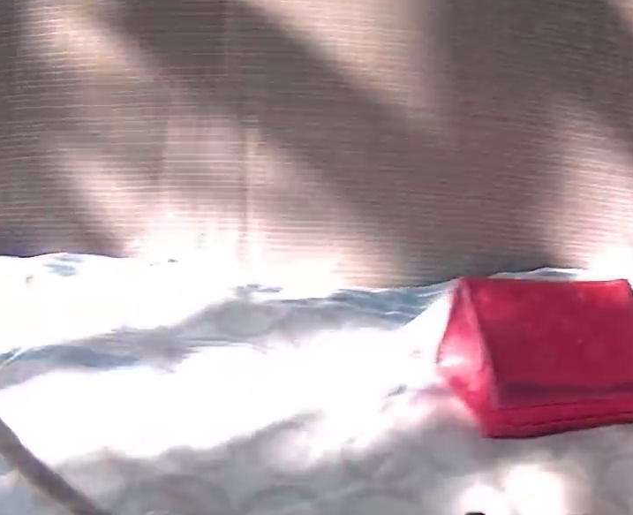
**Question:** How far would I have to move to get from the red pouch at (553, 354) to the surface at (38, 506) in a straight line in cm? No need to be exact.
**Answer:** 20 cm.

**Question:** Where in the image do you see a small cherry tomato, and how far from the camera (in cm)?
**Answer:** No small cherry tomato in view, so I can't say.

